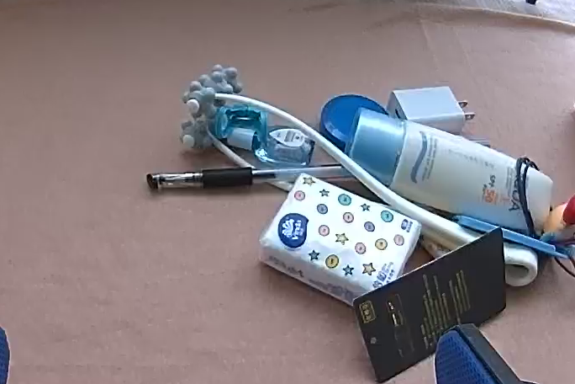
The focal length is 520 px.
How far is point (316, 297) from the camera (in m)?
0.271
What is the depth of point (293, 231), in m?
0.266
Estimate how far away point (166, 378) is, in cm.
24.3
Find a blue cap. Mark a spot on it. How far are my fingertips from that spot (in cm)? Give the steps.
Where the fingertips would meet: at (221, 304), depth: about 13.1 cm
Blue cap: at (377, 137), depth: about 28.7 cm
Ahead = object depth - fingertip depth = 28.7 - 13.1 = 15.6 cm
Right of the fingertips: about 8.9 cm
Down from the fingertips: about -5.3 cm
Total distance = sqrt(ahead^2 + right^2 + down^2) = sqrt(15.6^2 + 8.9^2 + (-5.3)^2) = 18.7 cm
